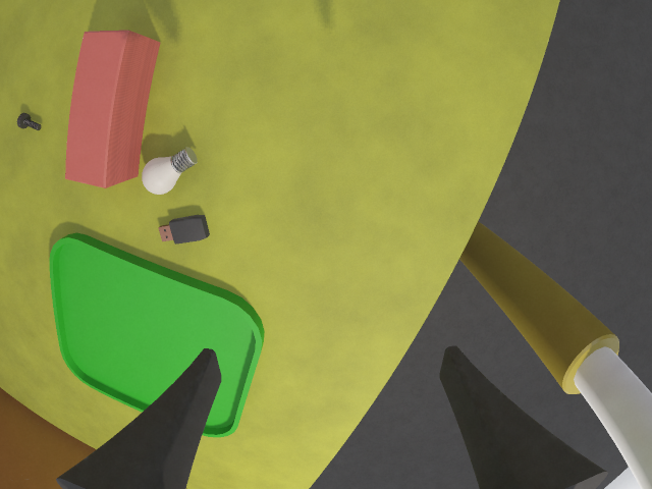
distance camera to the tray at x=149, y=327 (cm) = 27.1
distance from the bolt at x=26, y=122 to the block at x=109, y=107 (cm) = 13.9
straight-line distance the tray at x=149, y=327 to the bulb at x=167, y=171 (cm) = 15.6
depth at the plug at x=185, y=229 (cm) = 22.9
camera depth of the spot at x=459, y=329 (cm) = 117.8
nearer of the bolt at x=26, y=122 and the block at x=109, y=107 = block
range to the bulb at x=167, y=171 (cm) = 20.2
